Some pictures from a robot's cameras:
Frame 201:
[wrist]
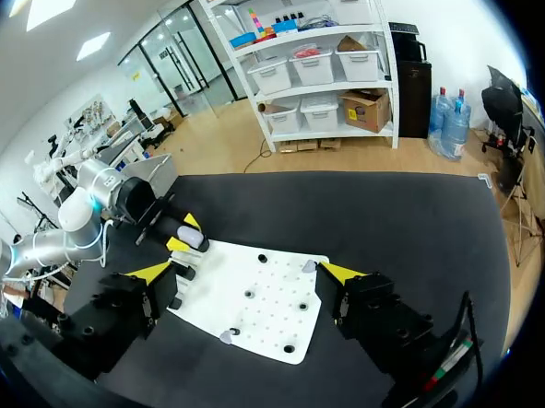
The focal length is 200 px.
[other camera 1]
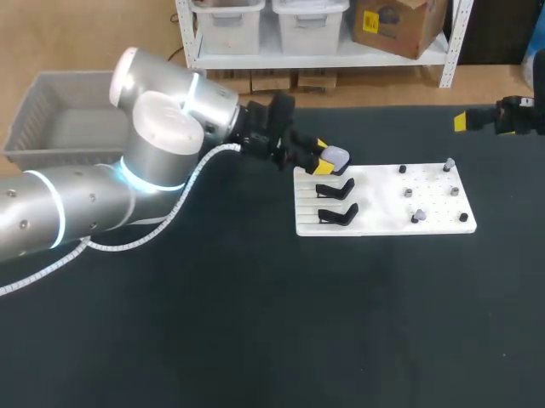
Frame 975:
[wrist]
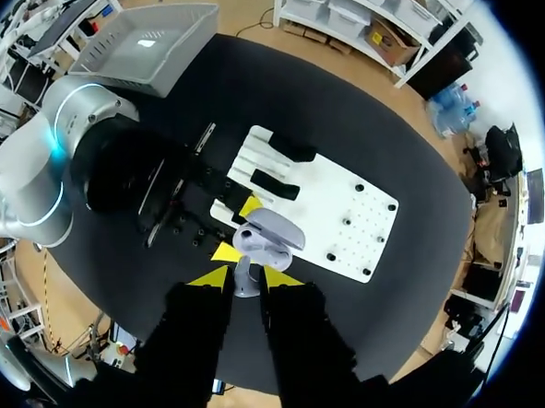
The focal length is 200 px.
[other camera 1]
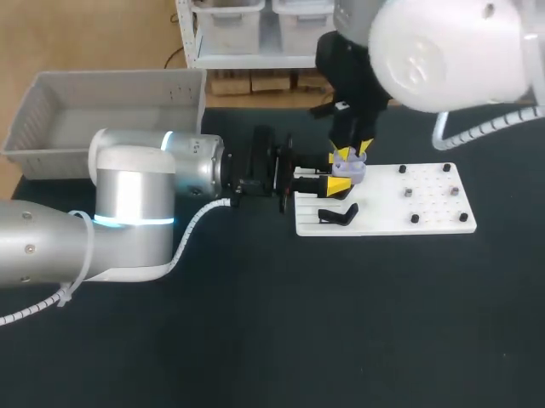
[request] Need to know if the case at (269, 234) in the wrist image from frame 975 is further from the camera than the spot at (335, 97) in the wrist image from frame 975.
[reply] nope
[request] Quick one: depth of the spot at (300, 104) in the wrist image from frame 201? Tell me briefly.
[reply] Depth: 148.6 cm.
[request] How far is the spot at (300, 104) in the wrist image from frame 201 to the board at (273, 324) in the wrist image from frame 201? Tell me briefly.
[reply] Roughly 162.6 cm.
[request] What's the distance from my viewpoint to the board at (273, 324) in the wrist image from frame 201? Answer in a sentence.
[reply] Its depth is about 22.4 cm.
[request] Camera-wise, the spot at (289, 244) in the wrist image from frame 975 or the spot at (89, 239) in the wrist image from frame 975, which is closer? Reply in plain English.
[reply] The spot at (289, 244) in the wrist image from frame 975, it seems.
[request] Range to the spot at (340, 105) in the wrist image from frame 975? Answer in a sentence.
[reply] That's 31.3 cm.
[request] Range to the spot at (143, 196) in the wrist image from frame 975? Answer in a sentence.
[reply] It's roughly 14.0 cm from the lens.
